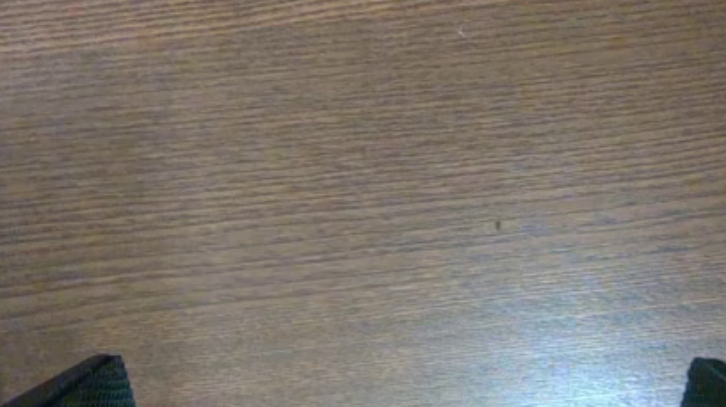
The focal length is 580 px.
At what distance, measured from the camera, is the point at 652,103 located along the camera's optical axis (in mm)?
215

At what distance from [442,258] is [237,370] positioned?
0.093 meters

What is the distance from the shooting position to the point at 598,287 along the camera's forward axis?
8.92 inches

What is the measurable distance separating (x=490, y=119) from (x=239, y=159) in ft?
0.319

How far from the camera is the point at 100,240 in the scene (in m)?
0.231

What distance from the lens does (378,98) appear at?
0.219 m

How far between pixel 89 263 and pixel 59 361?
4.2 cm

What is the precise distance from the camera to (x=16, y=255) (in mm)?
233

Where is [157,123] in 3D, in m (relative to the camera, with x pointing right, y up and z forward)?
(-0.078, 0.031, 0.223)

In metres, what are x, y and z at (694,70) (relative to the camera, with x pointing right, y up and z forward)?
(0.129, 0.052, 0.212)

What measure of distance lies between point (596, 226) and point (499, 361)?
0.067 m

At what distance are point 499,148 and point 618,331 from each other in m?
0.089

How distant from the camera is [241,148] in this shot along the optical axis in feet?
0.733

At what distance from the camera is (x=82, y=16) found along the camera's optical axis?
0.218m

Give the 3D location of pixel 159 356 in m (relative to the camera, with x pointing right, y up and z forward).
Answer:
(-0.080, -0.060, 0.237)

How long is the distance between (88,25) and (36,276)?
9.9 cm

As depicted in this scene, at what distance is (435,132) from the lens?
22.0 centimetres

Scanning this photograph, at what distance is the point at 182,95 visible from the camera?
221 mm
